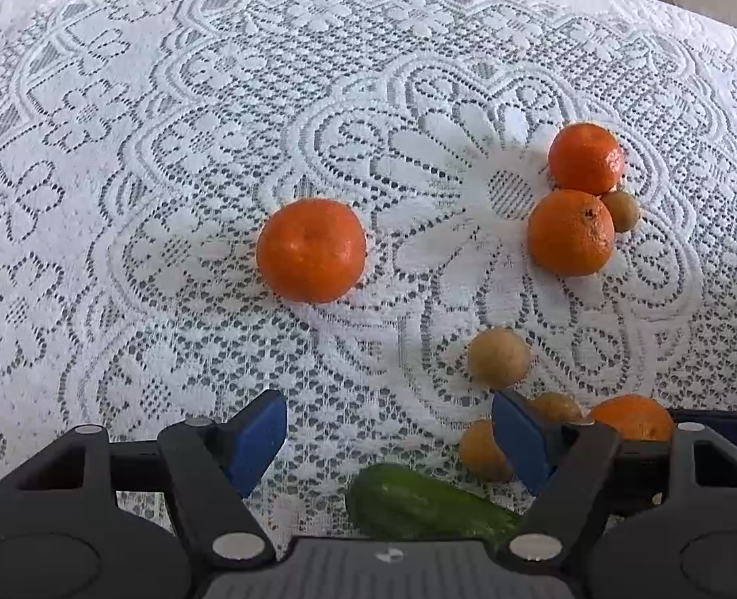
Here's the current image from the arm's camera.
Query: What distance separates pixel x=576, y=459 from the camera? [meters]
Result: 0.086
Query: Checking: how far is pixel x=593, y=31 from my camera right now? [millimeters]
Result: 355
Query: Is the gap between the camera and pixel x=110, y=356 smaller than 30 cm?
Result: yes
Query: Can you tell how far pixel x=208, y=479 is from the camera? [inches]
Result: 3.2
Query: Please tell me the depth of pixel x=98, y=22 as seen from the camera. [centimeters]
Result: 32.1
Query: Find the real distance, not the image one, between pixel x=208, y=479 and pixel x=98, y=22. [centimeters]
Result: 39.7
